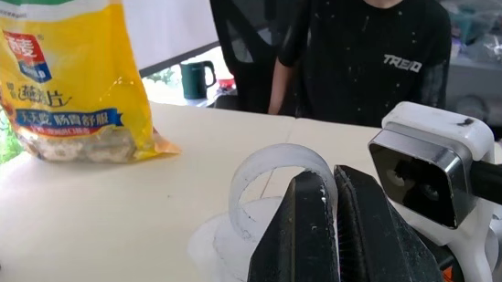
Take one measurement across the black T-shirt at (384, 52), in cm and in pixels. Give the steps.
True size ≈ 41.4 cm
Edge pixels: (284, 41), (448, 60)
Apparent size = √((448 - 284)² + (60 - 41)²) = 165 px
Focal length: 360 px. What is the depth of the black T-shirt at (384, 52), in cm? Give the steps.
Distance from the camera = focal length · true size / apparent size = 360 · 41.4 / 165 = 90.3 cm
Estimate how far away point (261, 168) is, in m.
0.10
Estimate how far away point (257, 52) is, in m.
1.13
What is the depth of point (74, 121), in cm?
44.5
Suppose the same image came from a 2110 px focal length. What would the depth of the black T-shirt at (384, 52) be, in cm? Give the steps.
Distance from the camera = focal length · true size / apparent size = 2110 · 41.4 / 165 = 529.4 cm
